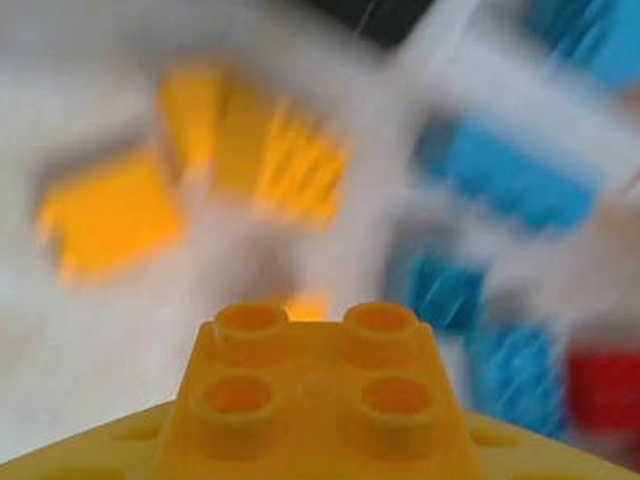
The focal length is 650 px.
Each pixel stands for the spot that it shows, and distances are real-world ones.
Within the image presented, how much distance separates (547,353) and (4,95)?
21.5cm

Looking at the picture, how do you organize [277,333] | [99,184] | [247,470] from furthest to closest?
1. [99,184]
2. [277,333]
3. [247,470]

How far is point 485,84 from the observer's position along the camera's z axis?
0.737 ft

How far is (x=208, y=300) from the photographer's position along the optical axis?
0.229 meters

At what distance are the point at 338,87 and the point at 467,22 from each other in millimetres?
56

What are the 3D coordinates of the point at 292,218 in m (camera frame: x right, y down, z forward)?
(-0.010, -0.008, 0.238)

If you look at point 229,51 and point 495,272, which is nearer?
point 229,51

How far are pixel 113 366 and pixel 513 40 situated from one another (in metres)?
0.202

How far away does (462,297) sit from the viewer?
0.781ft

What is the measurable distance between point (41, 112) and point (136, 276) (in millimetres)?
63

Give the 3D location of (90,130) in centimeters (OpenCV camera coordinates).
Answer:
(-7.8, -3.7, 21.6)

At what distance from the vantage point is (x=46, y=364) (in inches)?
8.37

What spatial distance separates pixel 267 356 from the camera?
0.084 meters

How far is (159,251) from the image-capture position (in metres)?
0.224

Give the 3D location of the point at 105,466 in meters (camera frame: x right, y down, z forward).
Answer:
(-0.024, 0.025, 0.073)

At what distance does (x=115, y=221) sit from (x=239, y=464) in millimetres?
152

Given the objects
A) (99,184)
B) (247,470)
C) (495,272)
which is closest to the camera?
(247,470)

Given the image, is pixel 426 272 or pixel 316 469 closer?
pixel 316 469

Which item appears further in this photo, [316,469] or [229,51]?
[229,51]

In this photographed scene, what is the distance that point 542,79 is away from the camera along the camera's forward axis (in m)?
0.225

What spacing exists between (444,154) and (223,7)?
0.316 ft

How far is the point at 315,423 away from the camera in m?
0.073

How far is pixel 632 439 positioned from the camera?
0.933 feet
